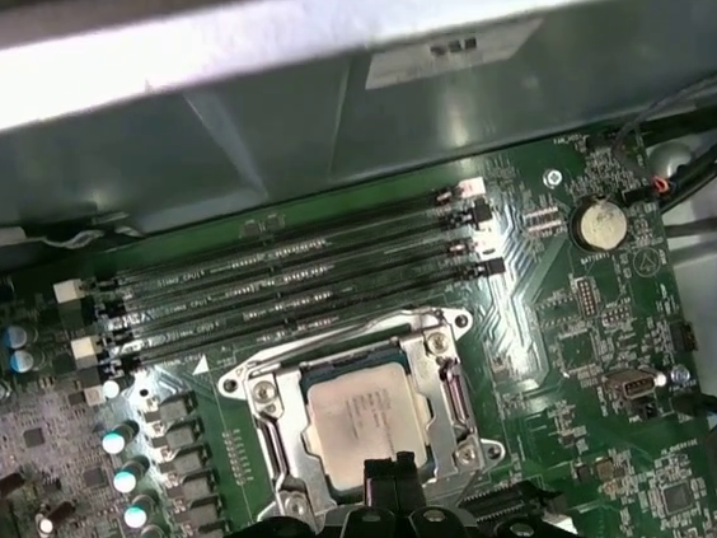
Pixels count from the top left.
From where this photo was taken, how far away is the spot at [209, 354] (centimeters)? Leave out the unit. 19.3
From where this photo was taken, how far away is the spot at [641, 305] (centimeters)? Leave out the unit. 21.1
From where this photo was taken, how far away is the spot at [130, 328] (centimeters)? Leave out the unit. 18.6
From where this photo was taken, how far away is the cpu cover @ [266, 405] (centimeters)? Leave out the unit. 19.0
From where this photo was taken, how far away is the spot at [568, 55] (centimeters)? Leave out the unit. 10.8
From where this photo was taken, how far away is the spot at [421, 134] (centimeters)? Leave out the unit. 15.1
